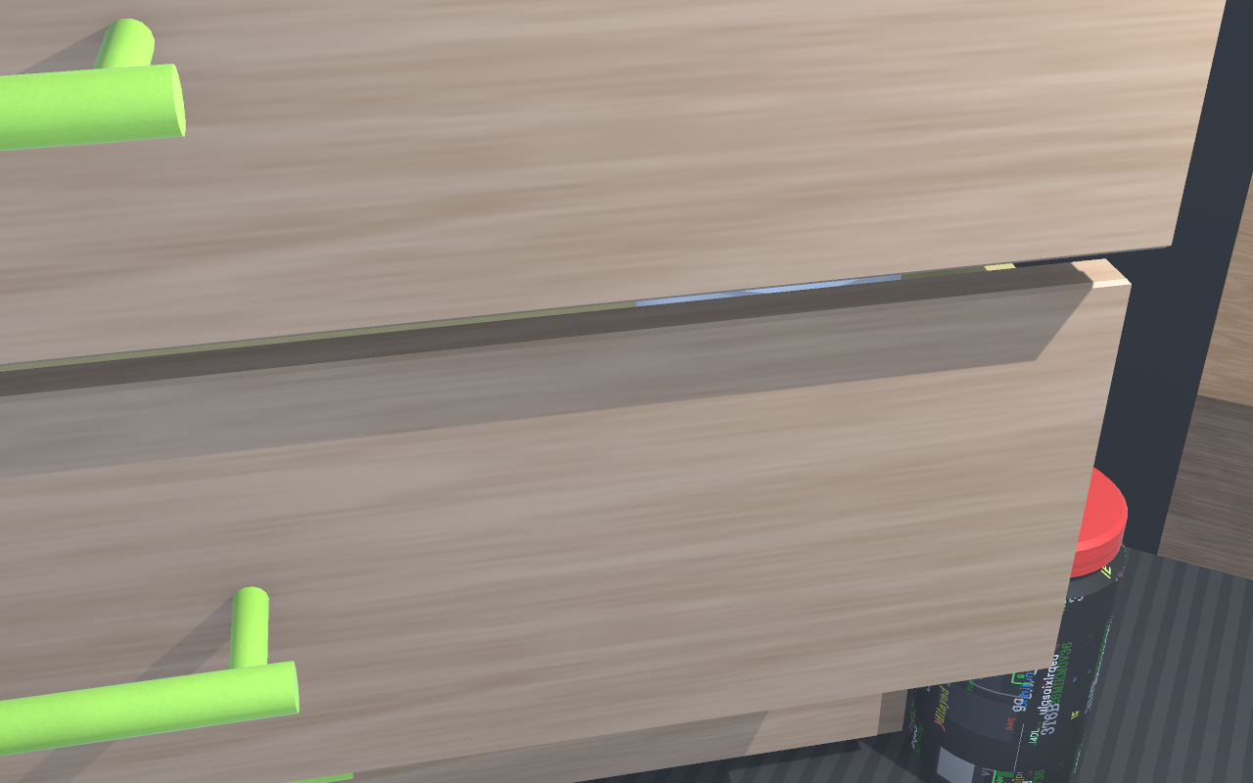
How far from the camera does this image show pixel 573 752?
1.691ft

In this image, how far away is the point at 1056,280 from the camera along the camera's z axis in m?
0.32

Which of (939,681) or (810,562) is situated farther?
(939,681)

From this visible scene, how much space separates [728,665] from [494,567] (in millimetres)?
71

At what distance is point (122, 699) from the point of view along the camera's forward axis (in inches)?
11.29

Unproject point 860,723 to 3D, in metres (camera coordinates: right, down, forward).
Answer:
(0.089, 0.126, 0.537)

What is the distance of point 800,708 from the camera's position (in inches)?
20.72

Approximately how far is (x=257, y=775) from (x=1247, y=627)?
44.4cm

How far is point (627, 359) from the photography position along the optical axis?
305 mm

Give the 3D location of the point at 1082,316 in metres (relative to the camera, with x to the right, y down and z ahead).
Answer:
(0.104, -0.017, 0.323)

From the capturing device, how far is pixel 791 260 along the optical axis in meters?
0.29

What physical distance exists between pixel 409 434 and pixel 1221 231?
5.083 feet

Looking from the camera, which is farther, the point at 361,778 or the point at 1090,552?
the point at 361,778

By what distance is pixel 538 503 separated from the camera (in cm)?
32.1

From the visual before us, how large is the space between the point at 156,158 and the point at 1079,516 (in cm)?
23.5

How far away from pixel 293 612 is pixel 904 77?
17.8cm

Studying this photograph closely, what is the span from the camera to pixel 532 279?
27.7cm

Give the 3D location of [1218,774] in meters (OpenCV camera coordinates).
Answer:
(0.226, 0.147, 0.541)

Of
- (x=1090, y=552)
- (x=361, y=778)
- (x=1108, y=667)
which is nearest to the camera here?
(x=1090, y=552)

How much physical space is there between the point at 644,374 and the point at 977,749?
27.4cm

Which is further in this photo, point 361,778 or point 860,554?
point 361,778

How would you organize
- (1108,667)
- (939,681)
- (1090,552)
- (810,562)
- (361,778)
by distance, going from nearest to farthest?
(810,562) < (939,681) < (1090,552) < (361,778) < (1108,667)

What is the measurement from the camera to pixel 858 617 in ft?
1.18
